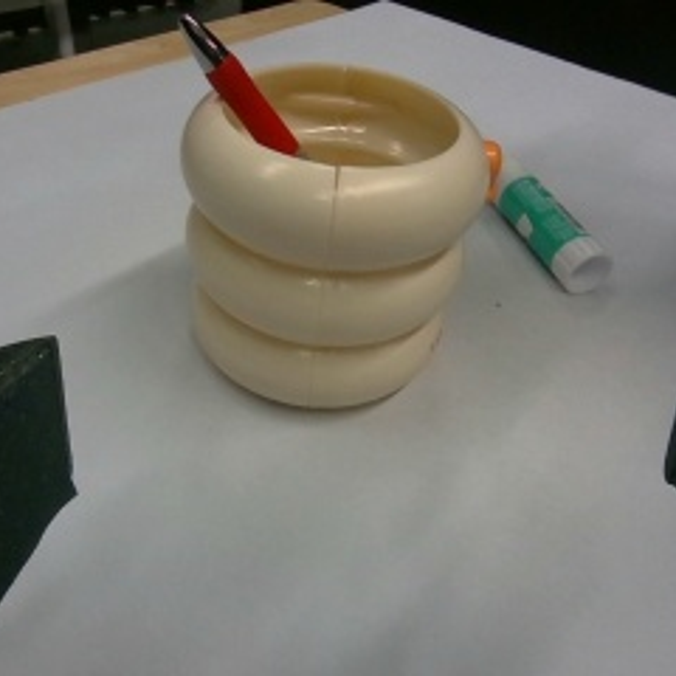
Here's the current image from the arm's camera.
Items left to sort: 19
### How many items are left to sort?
There are 19 items left to sort.

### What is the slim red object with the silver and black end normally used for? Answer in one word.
Writing

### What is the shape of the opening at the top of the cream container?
Round

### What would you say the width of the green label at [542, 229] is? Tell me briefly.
The green label at [542, 229] is roughly 2.2 cm across.

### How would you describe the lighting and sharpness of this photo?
The photo is dimly lit and slightly soft and grainy.

